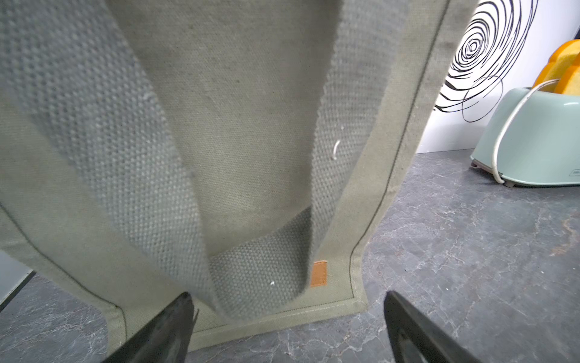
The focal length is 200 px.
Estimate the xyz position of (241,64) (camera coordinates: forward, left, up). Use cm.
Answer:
(7.8, 1.8, 4.3)

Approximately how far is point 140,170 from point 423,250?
0.336m

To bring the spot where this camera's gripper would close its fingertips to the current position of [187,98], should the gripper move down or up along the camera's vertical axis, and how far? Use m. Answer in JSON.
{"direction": "up", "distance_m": 0.082}

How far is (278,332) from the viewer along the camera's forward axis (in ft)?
0.655

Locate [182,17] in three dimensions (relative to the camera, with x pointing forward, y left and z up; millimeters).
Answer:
(67, 35, 51)

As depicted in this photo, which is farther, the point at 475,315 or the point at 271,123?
the point at 475,315

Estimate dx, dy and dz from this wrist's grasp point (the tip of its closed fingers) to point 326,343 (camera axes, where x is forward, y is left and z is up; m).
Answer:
(0.097, -0.037, -0.092)

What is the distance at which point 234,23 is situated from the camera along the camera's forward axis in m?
0.070

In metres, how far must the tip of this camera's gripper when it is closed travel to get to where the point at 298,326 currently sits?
0.138

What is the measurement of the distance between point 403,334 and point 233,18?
12.5cm

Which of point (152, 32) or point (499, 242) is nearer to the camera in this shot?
point (152, 32)

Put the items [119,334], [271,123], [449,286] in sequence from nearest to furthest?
[271,123] < [119,334] < [449,286]

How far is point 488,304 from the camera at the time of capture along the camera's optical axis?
224 mm

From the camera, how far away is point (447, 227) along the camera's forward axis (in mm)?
321

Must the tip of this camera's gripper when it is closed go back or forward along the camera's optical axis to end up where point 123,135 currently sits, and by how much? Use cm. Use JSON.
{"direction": "back", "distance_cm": 3.1}

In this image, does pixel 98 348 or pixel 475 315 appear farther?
pixel 475 315

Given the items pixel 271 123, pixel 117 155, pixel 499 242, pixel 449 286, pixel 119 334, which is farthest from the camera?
pixel 499 242

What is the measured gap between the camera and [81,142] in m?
0.062

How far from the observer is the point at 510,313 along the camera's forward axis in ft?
0.708

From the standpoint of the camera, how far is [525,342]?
19.5 centimetres

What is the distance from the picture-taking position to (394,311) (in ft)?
0.279

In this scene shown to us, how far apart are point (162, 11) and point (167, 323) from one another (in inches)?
3.95

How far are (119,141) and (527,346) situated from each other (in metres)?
0.346

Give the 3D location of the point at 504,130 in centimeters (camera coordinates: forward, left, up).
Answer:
(37.8, -40.5, 9.2)

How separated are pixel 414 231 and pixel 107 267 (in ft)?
1.194

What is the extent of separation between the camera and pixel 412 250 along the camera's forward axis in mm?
285
